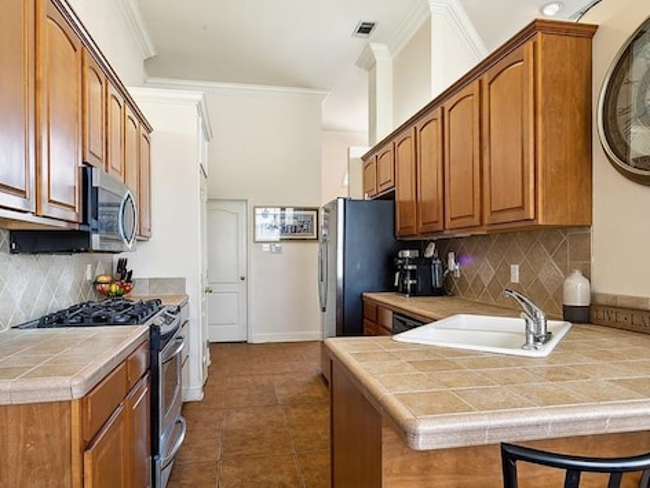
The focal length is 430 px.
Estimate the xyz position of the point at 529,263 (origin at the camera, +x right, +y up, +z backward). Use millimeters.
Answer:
(1209, -120, -2521)

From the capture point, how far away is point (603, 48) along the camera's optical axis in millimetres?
2018

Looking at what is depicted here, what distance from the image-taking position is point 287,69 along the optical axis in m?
5.37

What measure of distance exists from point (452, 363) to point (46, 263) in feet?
7.19

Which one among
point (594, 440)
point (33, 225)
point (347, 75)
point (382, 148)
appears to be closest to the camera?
point (594, 440)

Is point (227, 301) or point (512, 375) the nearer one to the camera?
point (512, 375)

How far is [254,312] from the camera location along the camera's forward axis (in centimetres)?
586

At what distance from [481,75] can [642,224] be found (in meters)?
1.19

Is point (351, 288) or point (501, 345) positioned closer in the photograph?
point (501, 345)

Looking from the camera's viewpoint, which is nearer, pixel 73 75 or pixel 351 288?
pixel 73 75

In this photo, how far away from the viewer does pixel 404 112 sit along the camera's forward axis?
4332 millimetres

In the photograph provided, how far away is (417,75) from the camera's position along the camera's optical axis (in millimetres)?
4052

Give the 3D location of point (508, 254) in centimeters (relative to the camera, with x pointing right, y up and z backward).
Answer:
(118, -7, -275)

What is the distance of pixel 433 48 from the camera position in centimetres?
378

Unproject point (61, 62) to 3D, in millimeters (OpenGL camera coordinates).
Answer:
(-1128, 772, -1856)

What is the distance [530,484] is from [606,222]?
1.36m

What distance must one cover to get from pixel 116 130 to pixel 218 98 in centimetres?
349

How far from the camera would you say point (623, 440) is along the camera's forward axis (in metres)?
1.15

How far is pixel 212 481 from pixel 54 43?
226 centimetres

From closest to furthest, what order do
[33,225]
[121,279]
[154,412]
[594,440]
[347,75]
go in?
[594,440] < [33,225] < [154,412] < [121,279] < [347,75]

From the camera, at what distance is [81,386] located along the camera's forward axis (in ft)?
4.02

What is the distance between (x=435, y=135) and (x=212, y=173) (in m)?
3.67

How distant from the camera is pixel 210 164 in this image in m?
5.86
